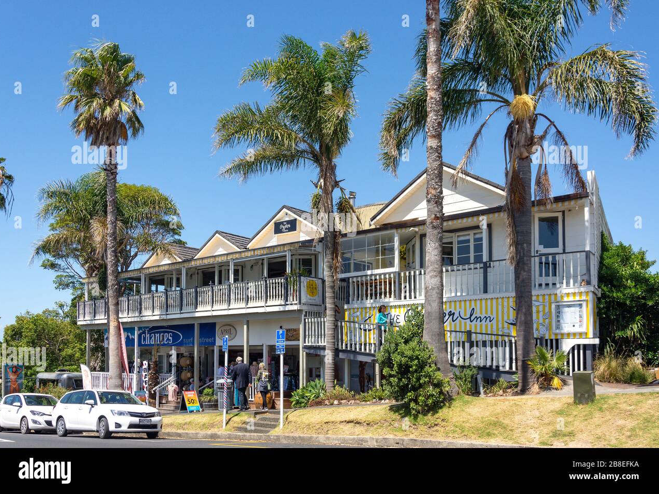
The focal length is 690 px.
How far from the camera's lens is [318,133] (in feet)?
67.8

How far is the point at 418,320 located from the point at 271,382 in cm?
1134

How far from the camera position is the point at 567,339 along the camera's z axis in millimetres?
18648

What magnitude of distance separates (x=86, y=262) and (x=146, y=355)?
680cm

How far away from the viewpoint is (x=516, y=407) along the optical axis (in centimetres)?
1459

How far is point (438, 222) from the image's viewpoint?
1669 cm

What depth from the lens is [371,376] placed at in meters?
24.9

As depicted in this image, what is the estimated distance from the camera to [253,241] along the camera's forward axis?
30121 millimetres

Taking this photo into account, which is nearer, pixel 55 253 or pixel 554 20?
pixel 554 20

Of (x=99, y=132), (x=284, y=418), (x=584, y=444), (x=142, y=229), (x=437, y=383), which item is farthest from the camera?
(x=142, y=229)

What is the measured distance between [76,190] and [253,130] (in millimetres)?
14370

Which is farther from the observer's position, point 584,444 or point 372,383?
point 372,383

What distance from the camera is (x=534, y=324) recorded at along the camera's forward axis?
19.2 metres

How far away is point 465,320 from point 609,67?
8.38 m

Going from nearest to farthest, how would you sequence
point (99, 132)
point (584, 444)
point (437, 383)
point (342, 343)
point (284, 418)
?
1. point (584, 444)
2. point (437, 383)
3. point (284, 418)
4. point (342, 343)
5. point (99, 132)

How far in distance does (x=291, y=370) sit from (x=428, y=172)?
13.5 meters

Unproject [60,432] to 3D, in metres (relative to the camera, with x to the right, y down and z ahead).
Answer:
(-7.79, 5.39, 19.90)

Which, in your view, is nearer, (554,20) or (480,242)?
(554,20)

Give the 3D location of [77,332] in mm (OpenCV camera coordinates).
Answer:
(-16516, 5602, 44950)

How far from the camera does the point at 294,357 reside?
1110 inches

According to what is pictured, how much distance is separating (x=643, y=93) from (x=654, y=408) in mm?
7348

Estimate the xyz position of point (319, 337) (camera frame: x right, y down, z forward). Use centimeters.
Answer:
(-33, 300, 2284)

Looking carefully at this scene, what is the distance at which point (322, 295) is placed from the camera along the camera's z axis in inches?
977
